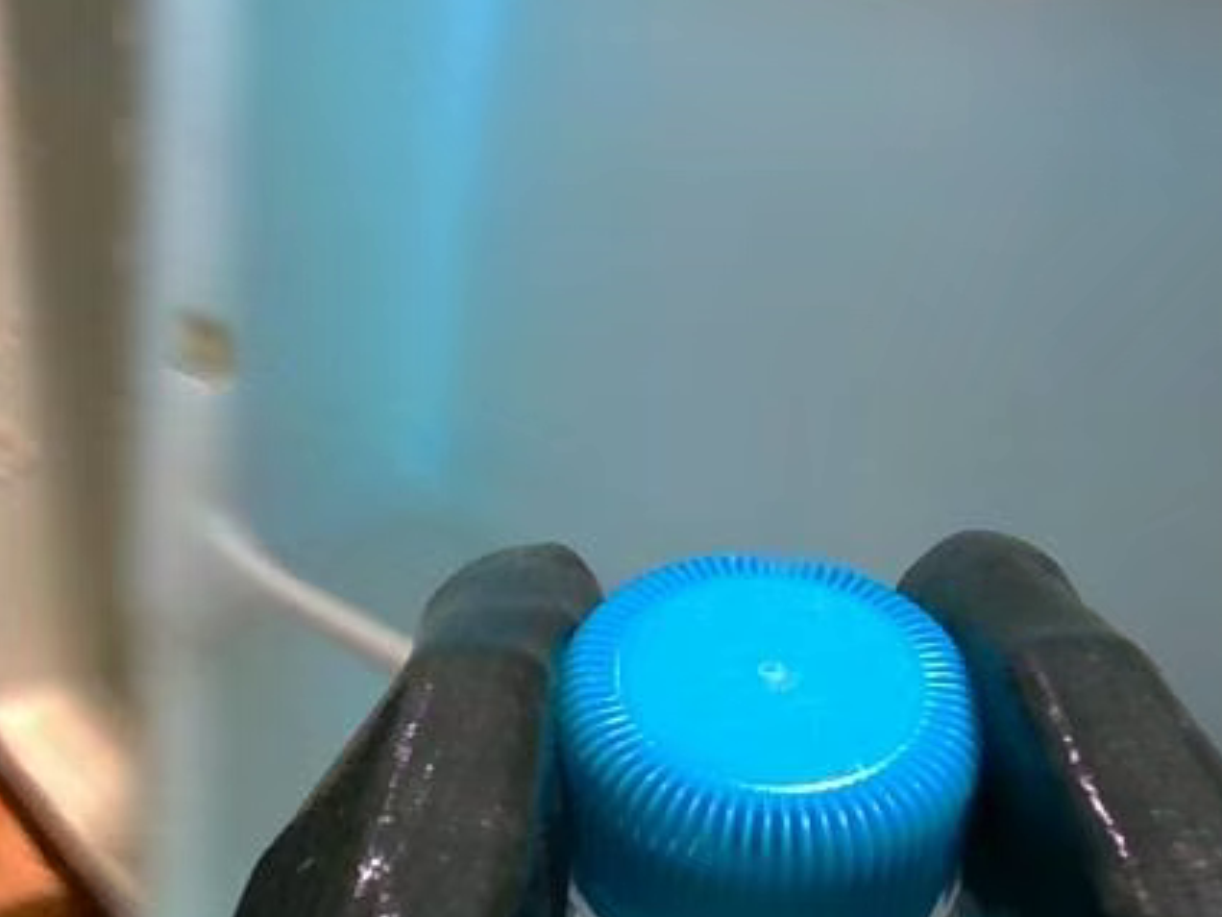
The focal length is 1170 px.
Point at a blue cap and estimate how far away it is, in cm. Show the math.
Pixel: (770, 756)
Edges: (566, 774), (972, 774)
Apparent size = 972 - 566 = 406 px
Real size ≈ 2.6 cm
Depth = focal length × real size / apparent size = 1170 × 2.6 / 406 = 7.5 cm
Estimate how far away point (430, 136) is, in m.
0.277
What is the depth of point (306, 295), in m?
0.274
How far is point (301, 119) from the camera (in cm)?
25.6
